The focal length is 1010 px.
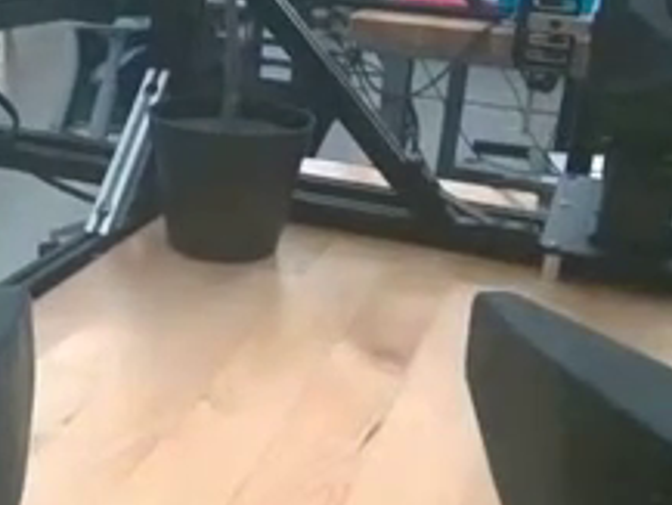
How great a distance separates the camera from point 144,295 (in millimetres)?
653

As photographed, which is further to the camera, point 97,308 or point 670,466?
point 97,308

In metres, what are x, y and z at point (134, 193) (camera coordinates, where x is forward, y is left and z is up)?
(0.775, 0.158, 0.046)

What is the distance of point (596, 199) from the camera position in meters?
0.82

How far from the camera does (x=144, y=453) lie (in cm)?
48.1

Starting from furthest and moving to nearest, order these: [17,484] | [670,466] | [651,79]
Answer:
[651,79] → [17,484] → [670,466]

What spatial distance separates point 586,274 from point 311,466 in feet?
1.12

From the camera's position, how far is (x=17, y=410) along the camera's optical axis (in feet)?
0.32

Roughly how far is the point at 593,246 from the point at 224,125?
277 mm

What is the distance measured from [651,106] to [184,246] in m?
0.33

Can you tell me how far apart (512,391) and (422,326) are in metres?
0.56

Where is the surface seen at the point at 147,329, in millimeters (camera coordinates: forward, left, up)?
(608, 116, -47)

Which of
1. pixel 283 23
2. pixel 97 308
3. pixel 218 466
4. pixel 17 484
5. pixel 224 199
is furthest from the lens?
pixel 283 23

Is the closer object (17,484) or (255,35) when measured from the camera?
(17,484)

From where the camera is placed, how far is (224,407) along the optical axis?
532mm

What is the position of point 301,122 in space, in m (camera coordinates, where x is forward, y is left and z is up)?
(0.752, 0.027, 0.097)

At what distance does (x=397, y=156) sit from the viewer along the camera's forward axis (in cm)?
78.8

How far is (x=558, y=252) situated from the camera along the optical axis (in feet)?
2.48

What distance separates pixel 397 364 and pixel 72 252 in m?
0.25

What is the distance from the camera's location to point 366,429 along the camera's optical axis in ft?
1.74

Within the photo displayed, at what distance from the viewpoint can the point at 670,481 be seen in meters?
0.08

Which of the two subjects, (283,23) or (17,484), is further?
(283,23)

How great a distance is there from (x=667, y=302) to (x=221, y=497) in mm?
400
